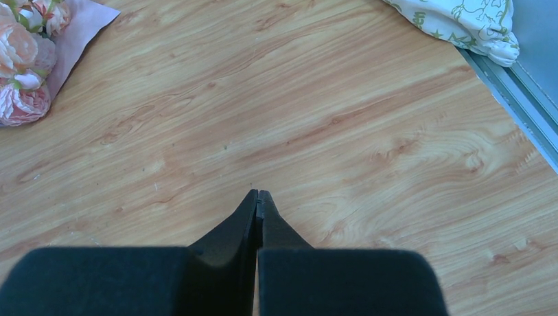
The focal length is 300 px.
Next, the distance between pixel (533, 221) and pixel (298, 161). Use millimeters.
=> 205 mm
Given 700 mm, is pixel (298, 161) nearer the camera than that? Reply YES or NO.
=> YES
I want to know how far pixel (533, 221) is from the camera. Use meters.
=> 0.247 m
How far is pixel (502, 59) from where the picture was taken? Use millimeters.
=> 292 mm
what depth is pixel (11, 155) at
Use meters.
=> 0.395 m
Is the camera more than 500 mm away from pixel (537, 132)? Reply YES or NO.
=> NO
